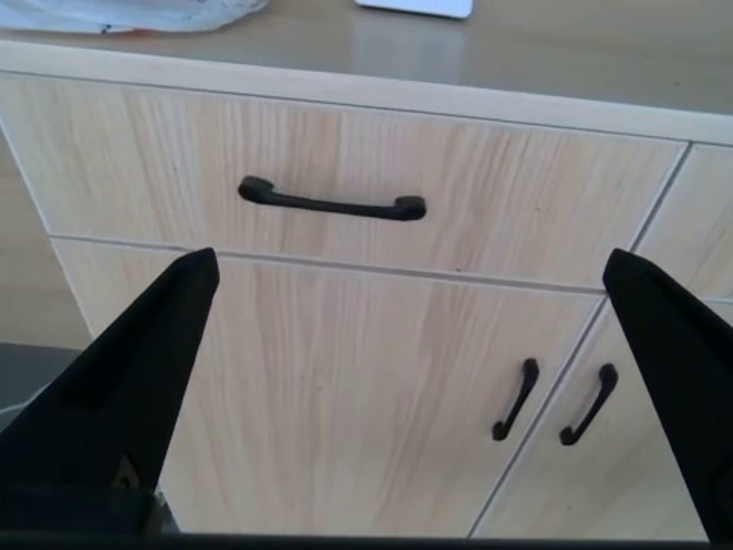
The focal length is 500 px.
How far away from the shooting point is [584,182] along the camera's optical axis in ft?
1.15

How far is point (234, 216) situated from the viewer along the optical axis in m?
0.39

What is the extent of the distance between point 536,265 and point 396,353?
157mm

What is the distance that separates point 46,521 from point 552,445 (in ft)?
1.94

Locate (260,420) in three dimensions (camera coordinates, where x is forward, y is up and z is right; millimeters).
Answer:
(574, -165, -118)

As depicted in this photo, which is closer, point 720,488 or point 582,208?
point 720,488

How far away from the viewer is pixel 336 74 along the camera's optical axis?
313 millimetres

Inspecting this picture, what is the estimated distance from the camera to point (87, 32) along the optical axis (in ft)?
1.04

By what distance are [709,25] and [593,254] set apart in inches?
11.27

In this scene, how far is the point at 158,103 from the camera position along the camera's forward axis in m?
0.33

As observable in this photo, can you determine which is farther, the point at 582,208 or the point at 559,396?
the point at 559,396

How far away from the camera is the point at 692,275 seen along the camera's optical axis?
399mm

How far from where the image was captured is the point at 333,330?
1.528 feet

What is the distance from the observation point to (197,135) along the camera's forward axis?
13.65 inches

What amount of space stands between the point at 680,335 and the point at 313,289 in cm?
35.0

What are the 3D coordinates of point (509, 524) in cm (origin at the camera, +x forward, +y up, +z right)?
(71.6, -35.8, 20.6)

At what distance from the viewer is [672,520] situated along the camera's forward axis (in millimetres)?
683

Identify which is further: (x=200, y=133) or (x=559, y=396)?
(x=559, y=396)

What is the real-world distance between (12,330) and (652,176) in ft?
4.61

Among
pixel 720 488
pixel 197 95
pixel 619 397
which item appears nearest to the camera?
pixel 720 488

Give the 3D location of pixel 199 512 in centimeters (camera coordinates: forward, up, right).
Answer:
(74.6, -34.8, -24.3)

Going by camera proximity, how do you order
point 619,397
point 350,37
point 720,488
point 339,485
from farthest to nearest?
point 339,485
point 619,397
point 350,37
point 720,488

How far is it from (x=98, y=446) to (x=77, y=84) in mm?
325
